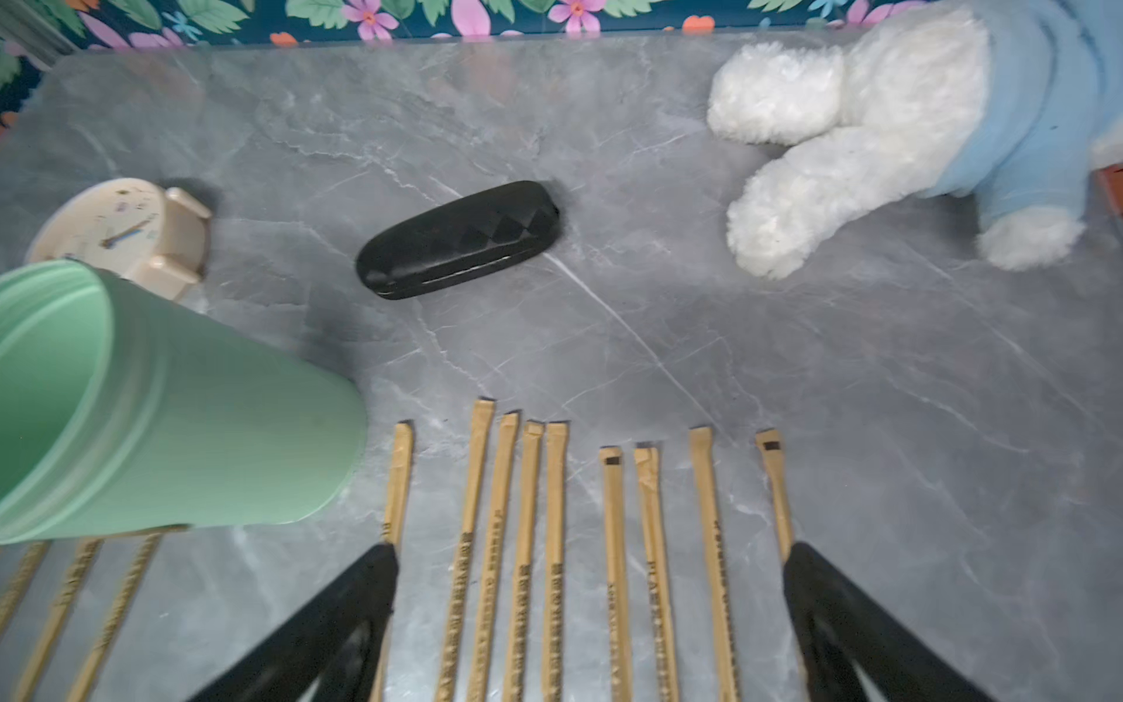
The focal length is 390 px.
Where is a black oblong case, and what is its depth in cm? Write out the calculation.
Pixel: (500, 225)
Edge pixels: (359, 275), (557, 207)
Apparent size = √((557 − 359)² + (275 − 207)²) = 209 px
Real size ≈ 16.4 cm
Depth = focal length × real size ÷ apparent size = 390 × 16.4 ÷ 209 = 30.6 cm
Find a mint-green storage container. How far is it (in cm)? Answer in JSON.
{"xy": [165, 422], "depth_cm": 16.7}
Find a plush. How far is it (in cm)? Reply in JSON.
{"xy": [972, 98], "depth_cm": 21.6}
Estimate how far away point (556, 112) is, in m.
0.387
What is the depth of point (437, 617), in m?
0.250
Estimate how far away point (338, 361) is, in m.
0.320
